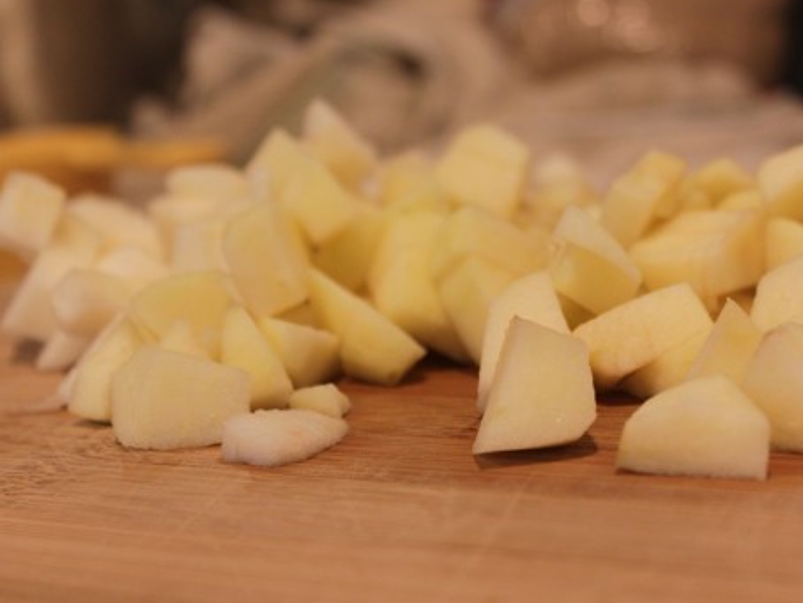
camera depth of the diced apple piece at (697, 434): 25.5cm
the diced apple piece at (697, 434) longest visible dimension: 2.0cm
